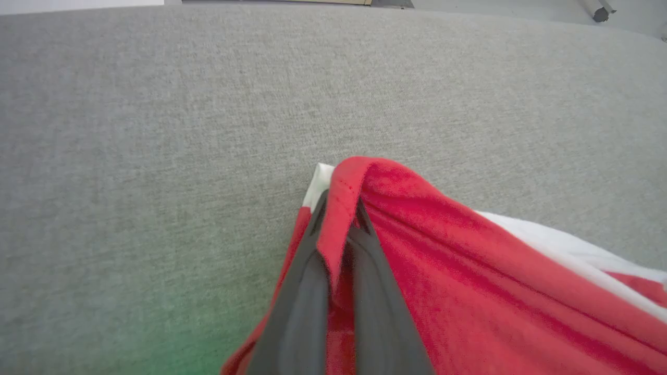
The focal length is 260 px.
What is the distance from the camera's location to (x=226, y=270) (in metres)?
0.080

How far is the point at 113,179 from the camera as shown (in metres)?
0.082

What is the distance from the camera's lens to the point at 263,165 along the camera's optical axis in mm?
93

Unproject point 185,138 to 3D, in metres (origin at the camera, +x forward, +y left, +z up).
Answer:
(0.091, 0.052, 0.014)

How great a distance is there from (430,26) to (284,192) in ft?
0.433

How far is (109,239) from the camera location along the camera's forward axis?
7.6cm

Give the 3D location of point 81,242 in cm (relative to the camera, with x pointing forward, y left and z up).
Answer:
(7.4, 7.4, -1.9)

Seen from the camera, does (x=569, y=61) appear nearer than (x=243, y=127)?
No

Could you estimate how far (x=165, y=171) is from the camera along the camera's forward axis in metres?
0.086

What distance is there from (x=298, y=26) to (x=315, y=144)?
0.067 metres

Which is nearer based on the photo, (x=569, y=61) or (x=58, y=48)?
(x=58, y=48)

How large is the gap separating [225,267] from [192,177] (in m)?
0.032

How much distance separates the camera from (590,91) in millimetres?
169

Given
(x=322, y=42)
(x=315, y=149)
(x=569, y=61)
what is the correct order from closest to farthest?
(x=315, y=149), (x=322, y=42), (x=569, y=61)

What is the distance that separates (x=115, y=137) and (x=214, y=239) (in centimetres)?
5.0

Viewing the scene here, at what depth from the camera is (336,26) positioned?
0.132 meters

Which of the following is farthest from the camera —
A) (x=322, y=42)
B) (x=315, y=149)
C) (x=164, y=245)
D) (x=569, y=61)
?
(x=569, y=61)

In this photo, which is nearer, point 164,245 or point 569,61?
point 164,245

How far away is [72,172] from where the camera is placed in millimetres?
80

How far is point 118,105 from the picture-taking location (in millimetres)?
91

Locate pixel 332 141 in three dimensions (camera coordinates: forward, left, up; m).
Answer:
(0.105, 0.000, 0.015)

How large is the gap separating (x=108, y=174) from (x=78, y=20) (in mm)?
71

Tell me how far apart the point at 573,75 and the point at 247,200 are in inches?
8.95
